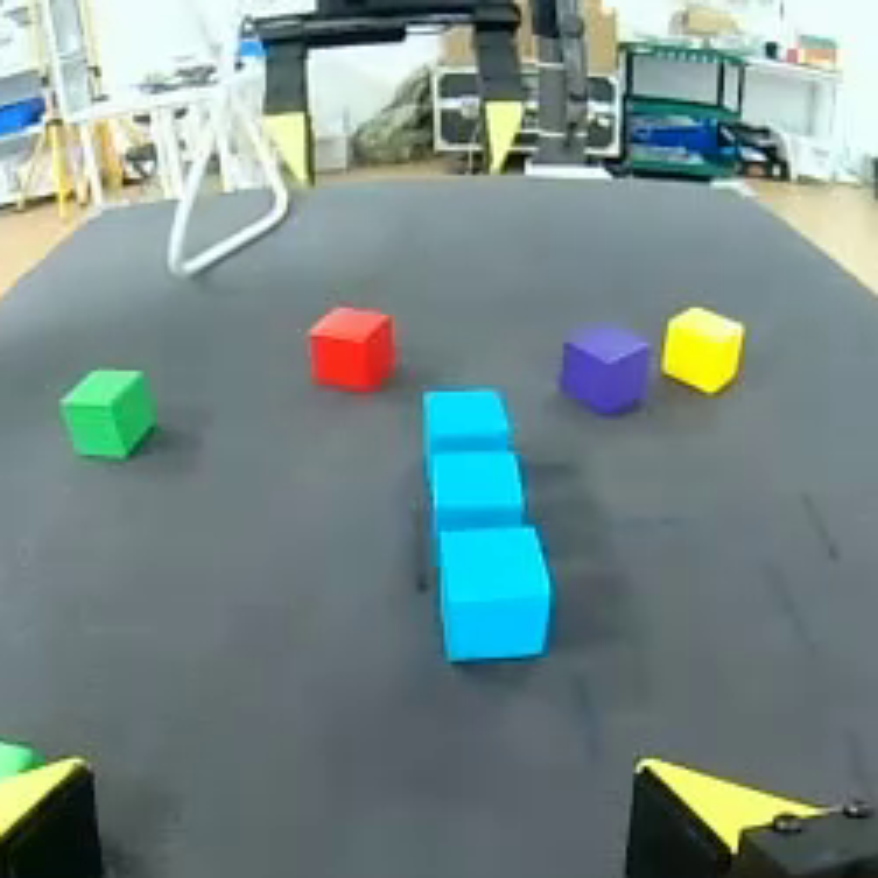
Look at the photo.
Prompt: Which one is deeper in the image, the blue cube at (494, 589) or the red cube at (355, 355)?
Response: red cube

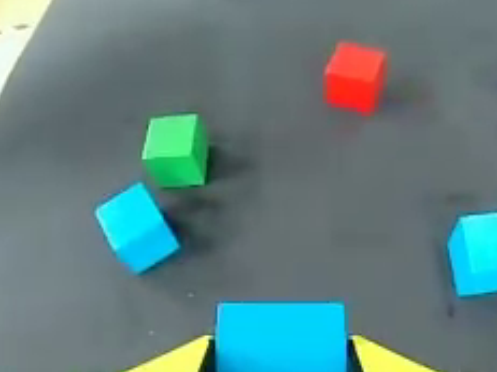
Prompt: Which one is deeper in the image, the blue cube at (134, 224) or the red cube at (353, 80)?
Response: red cube

